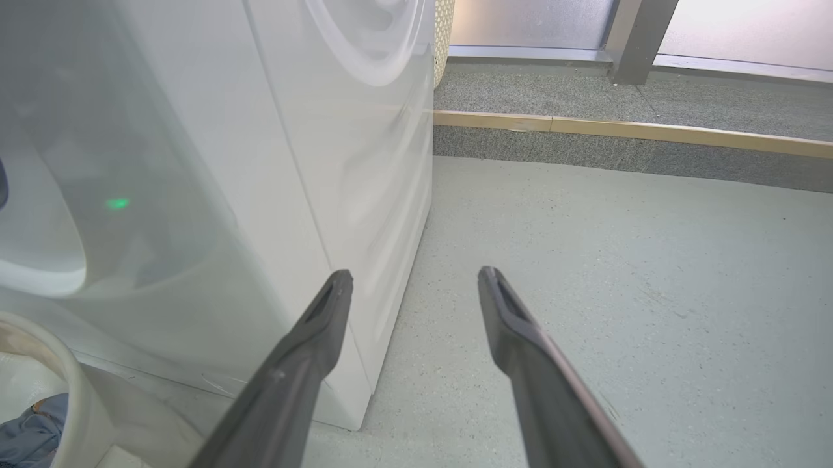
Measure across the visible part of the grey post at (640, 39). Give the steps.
Actual span ≈ 13.6 cm
Edge pixels: (610, 29), (659, 46)
Span in pixels = sqrt((659 - 610)^2 + (46 - 29)^2) = 52 px
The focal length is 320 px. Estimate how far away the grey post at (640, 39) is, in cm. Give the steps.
Depth = focal length * actual span / span in pixels = 320 * 13.6 / 52 = 83.7 cm
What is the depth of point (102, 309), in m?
0.248
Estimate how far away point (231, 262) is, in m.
0.150
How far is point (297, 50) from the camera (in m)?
0.153
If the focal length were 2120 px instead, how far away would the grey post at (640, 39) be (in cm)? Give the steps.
Depth = focal length * actual span / span in pixels = 2120 * 13.6 / 52 = 554.5 cm
